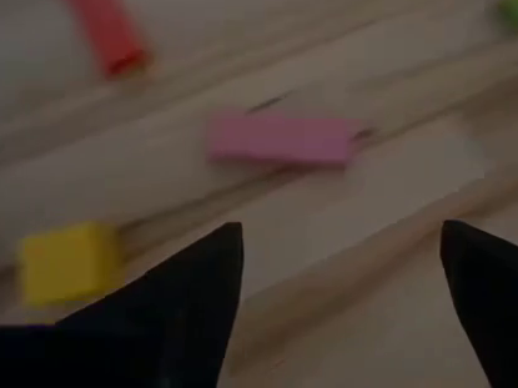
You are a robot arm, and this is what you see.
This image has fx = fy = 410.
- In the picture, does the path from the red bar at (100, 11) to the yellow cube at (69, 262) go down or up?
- Down.
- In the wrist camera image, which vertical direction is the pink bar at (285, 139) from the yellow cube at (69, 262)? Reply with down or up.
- Up.
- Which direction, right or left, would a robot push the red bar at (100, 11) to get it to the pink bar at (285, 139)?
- Right.
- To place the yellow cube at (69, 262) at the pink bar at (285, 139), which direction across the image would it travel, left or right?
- Right.
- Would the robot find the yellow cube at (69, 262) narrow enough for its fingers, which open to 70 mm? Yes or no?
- Yes.
